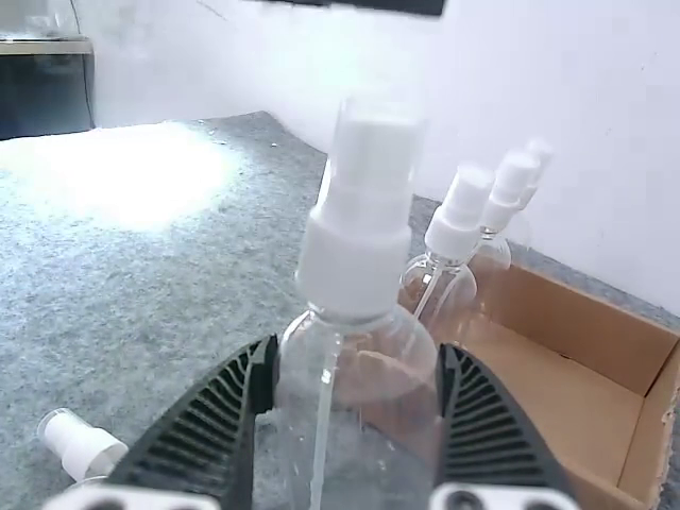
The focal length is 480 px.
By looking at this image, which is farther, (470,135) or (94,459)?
(470,135)

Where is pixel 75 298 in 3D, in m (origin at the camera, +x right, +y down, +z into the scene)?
(-0.197, 0.030, 0.345)

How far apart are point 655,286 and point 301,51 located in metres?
0.553

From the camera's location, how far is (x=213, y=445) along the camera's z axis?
9.1 cm

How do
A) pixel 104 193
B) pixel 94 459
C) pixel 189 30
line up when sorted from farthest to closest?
pixel 189 30
pixel 104 193
pixel 94 459

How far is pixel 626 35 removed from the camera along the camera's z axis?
425mm

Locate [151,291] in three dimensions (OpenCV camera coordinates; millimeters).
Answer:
(-150, 27, 364)

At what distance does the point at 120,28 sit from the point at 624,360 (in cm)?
125.7

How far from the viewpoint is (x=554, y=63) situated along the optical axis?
472 millimetres

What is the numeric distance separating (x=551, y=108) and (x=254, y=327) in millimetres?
367

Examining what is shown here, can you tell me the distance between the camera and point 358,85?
652mm

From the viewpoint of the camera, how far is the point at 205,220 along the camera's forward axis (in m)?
0.476

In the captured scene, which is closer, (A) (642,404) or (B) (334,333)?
(B) (334,333)

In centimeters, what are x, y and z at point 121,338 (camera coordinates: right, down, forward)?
(-15.1, 5.4, 31.7)

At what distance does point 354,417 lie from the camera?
0.126 m

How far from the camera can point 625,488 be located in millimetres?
259

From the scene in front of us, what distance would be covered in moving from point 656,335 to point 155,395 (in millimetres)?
324

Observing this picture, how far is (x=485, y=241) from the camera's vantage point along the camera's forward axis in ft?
0.936

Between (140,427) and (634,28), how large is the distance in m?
0.492

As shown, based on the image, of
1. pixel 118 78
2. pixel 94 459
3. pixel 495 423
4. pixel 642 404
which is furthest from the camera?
pixel 118 78

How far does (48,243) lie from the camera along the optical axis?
40.0cm

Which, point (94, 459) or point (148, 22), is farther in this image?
point (148, 22)

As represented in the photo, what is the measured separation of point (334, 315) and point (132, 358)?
0.231 meters
